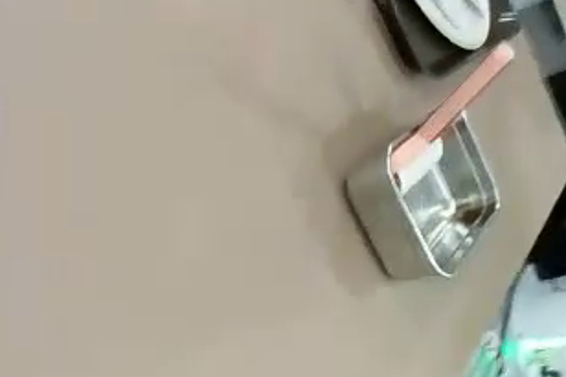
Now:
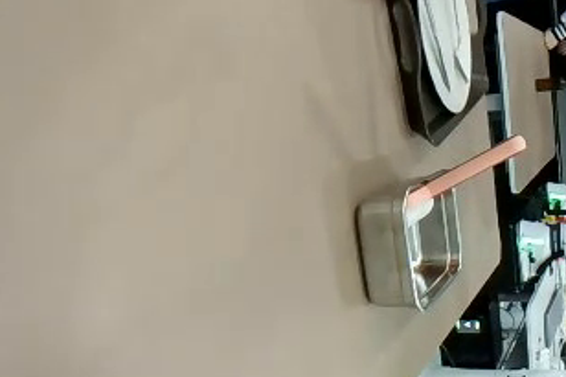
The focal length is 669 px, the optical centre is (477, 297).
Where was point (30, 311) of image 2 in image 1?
out of view
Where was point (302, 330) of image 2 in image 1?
[297, 346]
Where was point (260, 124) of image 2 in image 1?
[171, 144]
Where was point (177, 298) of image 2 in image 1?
out of view
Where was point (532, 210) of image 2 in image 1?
out of view
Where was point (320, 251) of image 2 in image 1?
[301, 250]
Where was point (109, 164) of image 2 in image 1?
out of view
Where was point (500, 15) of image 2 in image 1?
out of view
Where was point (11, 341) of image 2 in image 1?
out of view
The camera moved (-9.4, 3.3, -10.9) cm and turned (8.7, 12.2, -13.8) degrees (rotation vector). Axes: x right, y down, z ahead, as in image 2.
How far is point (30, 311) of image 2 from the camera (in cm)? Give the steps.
In image 1: out of view, so can't triangulate
Depth by eye ≈ 26.5 cm
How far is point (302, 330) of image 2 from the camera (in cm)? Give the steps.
In image 1: (297, 346)
Lens distortion: small
Without the rotation = (297, 346) rotated by (-8.7, -12.2, 13.8) degrees = (108, 390)
Disparity in x = 108 − 302 = -194 px
Pixels from centre = 108 − 477 = -369 px
Depth = (focal length × move right − pixels from centre × move ahead) ÷ disparity = (669 × (-9.4) − (-369) × (-10.9)) ÷ (-194) = (-6288.6 − 4022.1) ÷ (-194) = -10310.7 ÷ (-194) = 53.1 cm
